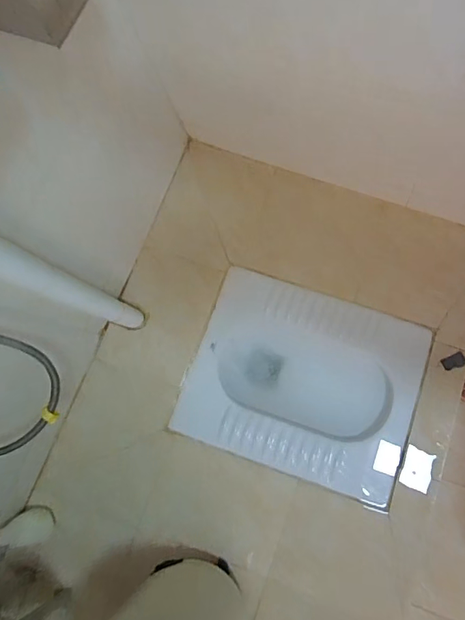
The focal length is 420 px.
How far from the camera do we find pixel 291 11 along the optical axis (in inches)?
25.64

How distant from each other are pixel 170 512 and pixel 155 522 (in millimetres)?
43

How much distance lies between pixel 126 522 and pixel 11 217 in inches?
27.83

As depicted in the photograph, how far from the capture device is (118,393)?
1098 millimetres

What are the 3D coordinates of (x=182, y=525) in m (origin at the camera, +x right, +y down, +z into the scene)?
(-0.097, 0.487, 1.016)

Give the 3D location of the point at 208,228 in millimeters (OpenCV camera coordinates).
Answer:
(-50, -213, 1130)

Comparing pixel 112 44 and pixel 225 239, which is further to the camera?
pixel 225 239

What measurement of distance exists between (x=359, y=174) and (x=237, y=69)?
1.166ft

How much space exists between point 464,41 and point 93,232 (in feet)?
2.742

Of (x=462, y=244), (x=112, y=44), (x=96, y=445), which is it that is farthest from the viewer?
(x=96, y=445)

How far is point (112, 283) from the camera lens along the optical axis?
112.0 centimetres

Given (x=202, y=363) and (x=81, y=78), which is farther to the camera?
(x=202, y=363)

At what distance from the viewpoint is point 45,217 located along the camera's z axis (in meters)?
0.908

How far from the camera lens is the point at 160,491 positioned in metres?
1.044

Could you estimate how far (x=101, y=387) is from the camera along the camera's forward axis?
1100 mm

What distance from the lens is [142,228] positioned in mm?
1172

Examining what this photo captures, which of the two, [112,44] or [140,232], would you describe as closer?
[112,44]

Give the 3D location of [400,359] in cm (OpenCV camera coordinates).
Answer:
(41.9, 12.4, 98.5)

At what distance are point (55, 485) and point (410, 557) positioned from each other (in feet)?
2.730

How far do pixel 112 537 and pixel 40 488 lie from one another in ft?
0.653

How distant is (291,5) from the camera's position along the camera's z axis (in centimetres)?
64.3

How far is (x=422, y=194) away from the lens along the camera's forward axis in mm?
957

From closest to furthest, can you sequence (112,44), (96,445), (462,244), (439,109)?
(439,109) → (112,44) → (462,244) → (96,445)
